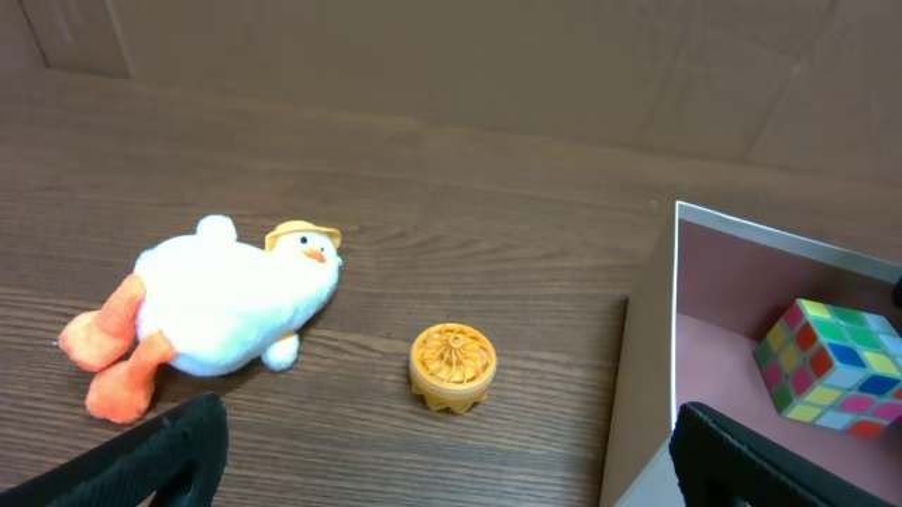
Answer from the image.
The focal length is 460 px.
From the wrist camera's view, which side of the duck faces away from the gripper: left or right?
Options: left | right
left
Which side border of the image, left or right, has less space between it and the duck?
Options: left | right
left
